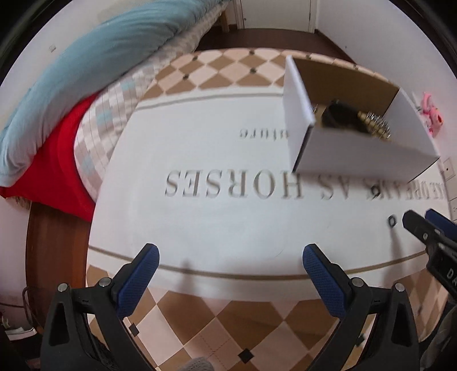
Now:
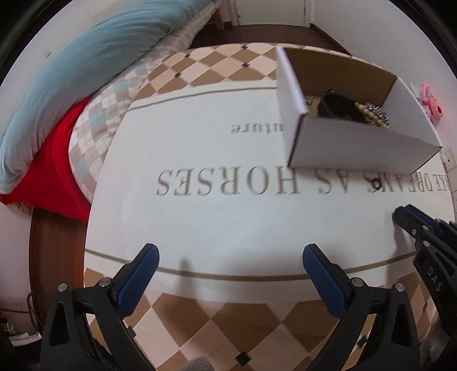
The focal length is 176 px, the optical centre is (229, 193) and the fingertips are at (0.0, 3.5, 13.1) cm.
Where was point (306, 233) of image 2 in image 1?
[308, 235]
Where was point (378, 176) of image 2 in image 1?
[377, 183]
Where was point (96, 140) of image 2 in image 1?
[102, 138]
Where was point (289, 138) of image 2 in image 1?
[295, 146]
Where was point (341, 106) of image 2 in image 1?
[345, 116]
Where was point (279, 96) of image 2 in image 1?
[286, 103]
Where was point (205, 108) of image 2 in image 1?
[213, 112]
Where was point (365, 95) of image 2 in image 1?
[368, 104]
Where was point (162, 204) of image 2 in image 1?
[170, 204]
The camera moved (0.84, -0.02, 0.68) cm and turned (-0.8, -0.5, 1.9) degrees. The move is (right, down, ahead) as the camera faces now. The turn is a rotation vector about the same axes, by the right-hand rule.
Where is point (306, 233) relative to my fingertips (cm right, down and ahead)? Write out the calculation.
Same point in image 1: (308, 235)
Lens distortion: small
Corrected for the turn = (308, 235) rotated by (0.8, 0.5, -1.9) degrees = (311, 230)
Parallax in x = 311 − 306 = 5 px, too small to triangulate
Depth ≈ 13.8 cm
Right of the camera ≈ 6.5 cm
Down from the camera ≈ 3.4 cm
From the fingertips = (right, down, depth) − fingertips = (6.5, 3.4, 13.8) − (0.0, 3.5, 13.1) = (6.5, -0.1, 0.7) cm
Between the fingers? no
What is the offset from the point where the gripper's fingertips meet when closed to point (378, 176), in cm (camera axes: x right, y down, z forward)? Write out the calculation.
Same point in image 1: (377, 183)
Lens distortion: too large to triangulate
Depth ≈ 14.2 cm
Right of the camera ≈ 16.4 cm
Down from the camera ≈ -2.0 cm
From the fingertips = (right, down, depth) − fingertips = (16.4, -2.0, 14.2) − (0.0, 3.5, 13.1) = (16.4, -5.5, 1.1) cm
Between the fingers? no
